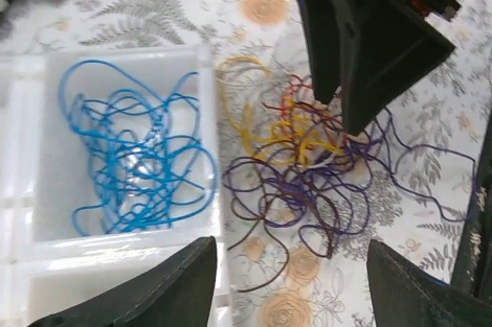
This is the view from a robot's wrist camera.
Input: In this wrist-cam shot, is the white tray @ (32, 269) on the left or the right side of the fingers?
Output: left
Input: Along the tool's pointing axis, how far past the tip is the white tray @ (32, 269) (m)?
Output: 0.034
